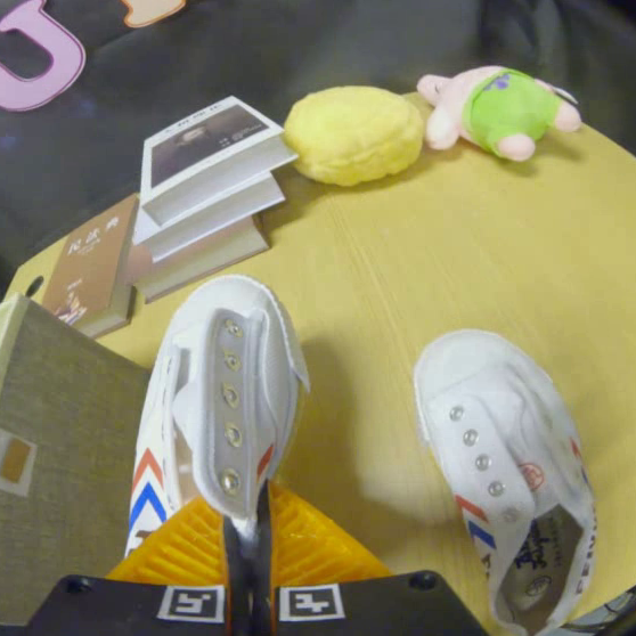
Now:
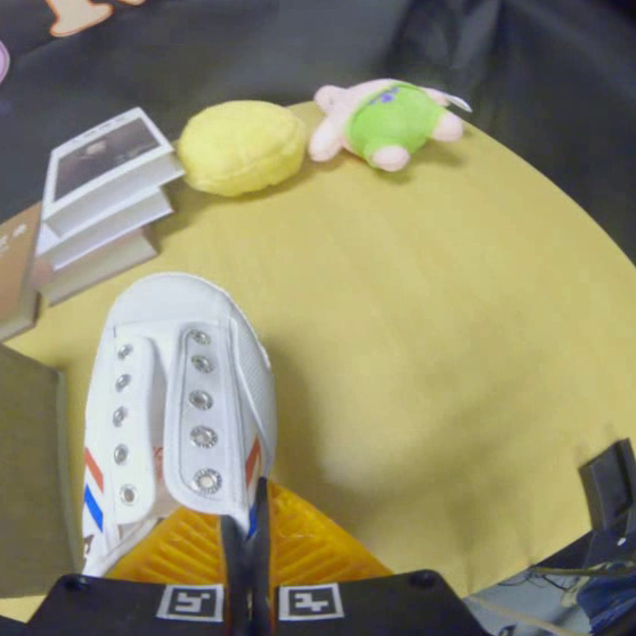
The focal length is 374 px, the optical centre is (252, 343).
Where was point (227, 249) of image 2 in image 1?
[349, 242]
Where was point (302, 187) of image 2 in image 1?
[423, 177]
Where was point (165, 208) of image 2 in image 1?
[277, 196]
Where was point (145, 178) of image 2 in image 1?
[251, 163]
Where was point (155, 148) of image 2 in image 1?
[262, 131]
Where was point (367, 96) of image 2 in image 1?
[480, 82]
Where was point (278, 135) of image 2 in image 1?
[396, 118]
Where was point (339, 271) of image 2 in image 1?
[476, 270]
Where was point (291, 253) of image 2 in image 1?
[422, 248]
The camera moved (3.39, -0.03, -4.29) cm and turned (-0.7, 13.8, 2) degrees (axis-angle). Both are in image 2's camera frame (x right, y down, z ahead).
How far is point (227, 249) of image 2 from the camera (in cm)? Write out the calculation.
Same point in image 1: (349, 242)
Lens distortion: too large to triangulate
Depth ≈ 40.4 cm
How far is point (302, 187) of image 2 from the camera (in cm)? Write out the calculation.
Same point in image 1: (423, 177)
Lens distortion: too large to triangulate
Depth ≈ 42.5 cm
